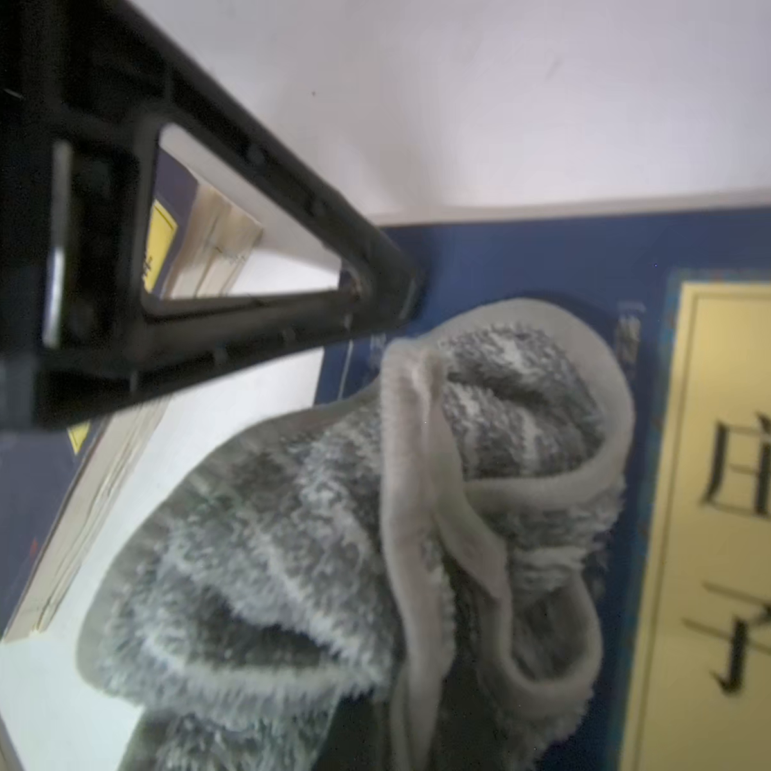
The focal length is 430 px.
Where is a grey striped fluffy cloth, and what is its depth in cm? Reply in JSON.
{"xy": [355, 566], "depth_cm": 7.1}
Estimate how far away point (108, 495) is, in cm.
16.6
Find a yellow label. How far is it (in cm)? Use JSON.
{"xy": [753, 601], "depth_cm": 7.8}
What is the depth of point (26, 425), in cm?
7.0
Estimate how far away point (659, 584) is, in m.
0.09
